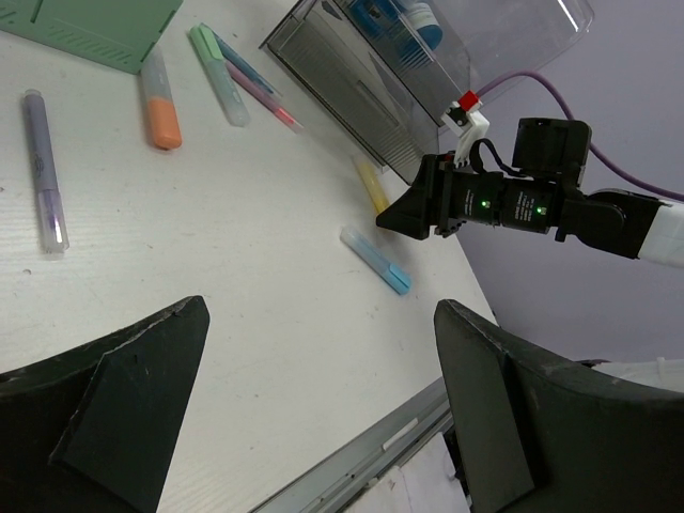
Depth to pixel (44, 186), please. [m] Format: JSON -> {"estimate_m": 0.268}
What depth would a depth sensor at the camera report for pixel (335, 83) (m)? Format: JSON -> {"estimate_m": 0.569}
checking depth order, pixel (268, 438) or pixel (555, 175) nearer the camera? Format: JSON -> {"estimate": "pixel (268, 438)"}
